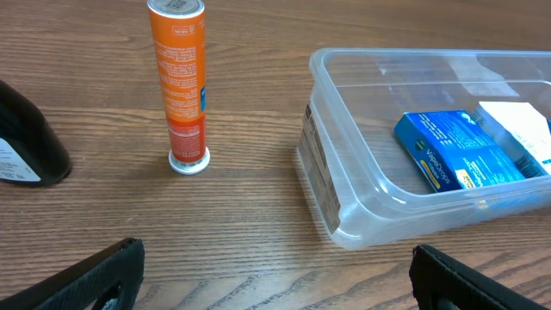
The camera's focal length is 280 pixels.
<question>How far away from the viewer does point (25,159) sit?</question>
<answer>18.0 centimeters.</answer>
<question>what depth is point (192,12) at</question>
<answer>13.5 centimeters.</answer>
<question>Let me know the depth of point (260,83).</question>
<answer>32.3 centimeters.</answer>
